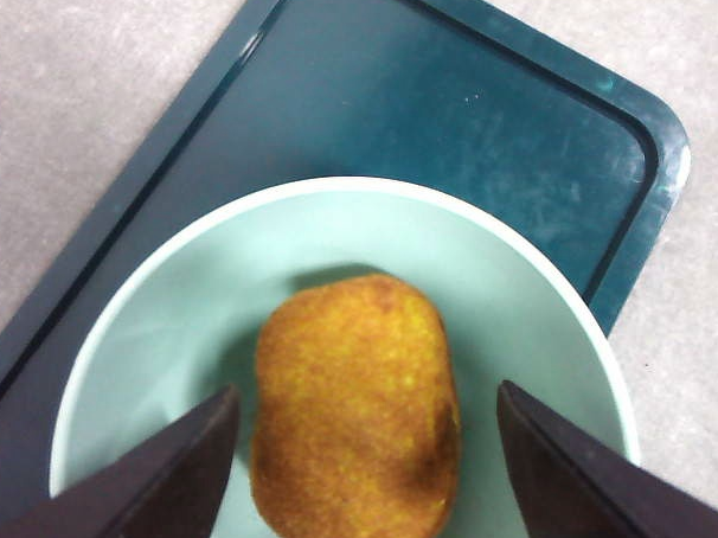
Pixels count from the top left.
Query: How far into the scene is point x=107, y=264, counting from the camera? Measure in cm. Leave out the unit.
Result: 17.9
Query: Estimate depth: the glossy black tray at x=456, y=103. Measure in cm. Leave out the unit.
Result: 19.2
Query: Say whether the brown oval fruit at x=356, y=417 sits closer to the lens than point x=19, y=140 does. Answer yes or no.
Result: yes
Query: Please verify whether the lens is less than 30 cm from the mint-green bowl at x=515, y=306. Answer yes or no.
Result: yes
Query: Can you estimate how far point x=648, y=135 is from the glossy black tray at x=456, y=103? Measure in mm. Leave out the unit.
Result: 67
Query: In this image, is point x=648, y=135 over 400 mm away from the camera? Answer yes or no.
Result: no
